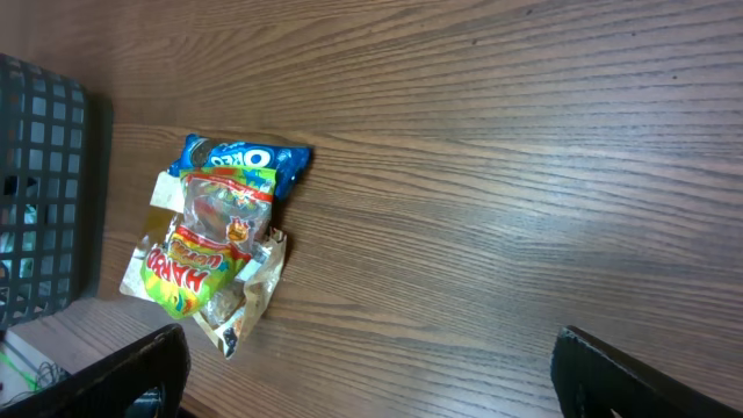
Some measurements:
(1) Align with the snack pouch located at [192, 265]: left or right?
Solution: Left.
(2) The snack pouch located at [192, 265]: still ahead of the fingertips after they advance 0.48 m in the direction they face? Answer yes or no.
Solution: No.
